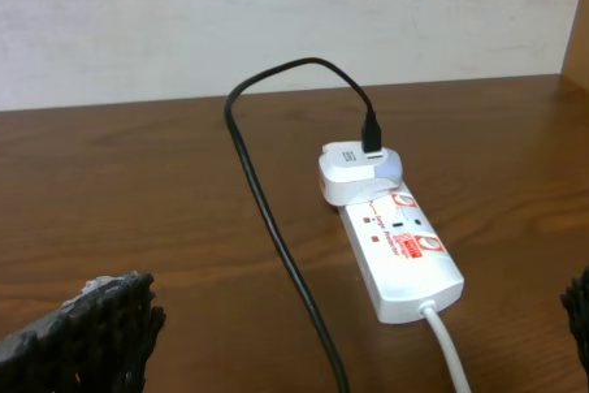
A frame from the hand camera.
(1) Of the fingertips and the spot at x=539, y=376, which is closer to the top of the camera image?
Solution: the fingertips
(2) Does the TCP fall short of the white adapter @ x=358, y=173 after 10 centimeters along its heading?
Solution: yes
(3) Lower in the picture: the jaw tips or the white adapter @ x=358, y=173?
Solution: the jaw tips
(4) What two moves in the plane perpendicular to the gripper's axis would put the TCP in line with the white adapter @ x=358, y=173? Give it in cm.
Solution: right 0.3, down 8.6
